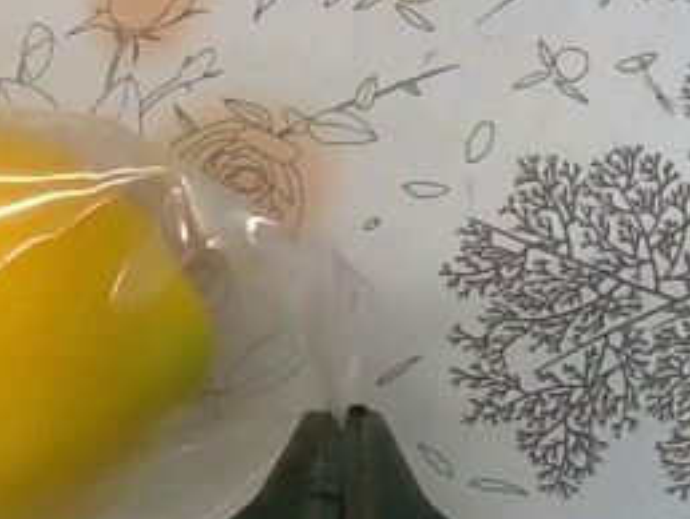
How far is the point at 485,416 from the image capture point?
0.182 m

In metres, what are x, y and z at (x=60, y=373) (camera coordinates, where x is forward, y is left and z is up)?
(0.141, 0.038, -0.015)

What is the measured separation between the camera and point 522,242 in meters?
0.181

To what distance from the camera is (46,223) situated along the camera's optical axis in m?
0.142

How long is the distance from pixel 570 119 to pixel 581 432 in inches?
2.11

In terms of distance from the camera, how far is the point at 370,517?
0.100 meters

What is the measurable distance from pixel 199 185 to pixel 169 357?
0.145ft

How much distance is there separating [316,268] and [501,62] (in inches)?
1.87

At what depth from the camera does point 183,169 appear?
18.9 centimetres

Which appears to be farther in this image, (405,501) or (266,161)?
(266,161)

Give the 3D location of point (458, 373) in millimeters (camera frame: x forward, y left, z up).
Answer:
(183, -20, -20)

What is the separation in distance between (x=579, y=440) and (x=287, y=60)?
0.083m

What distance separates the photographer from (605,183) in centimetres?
17.8

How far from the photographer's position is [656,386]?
0.178 meters

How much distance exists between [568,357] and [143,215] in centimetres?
7.6

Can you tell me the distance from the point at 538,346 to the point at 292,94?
0.061m

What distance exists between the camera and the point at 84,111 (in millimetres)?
192

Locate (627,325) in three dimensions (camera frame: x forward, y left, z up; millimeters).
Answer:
(178, -48, -11)

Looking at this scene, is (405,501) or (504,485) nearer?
(405,501)

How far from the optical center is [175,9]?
189mm
